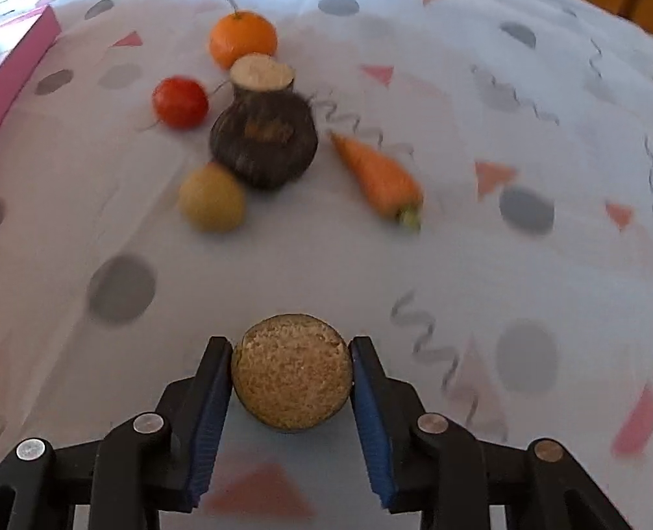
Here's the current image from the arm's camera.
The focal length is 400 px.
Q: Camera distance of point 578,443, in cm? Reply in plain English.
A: The depth of point 578,443 is 12 cm.
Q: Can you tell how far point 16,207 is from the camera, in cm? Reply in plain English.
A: Point 16,207 has a depth from the camera of 16 cm.
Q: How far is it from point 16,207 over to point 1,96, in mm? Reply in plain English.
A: A string stretched from point 16,207 to point 1,96 would measure 102 mm.
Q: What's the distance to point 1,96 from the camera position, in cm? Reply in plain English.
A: The camera sees point 1,96 at a depth of 18 cm.
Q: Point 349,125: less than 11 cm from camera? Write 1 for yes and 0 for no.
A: 0
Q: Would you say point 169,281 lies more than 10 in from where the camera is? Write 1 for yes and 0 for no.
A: 0
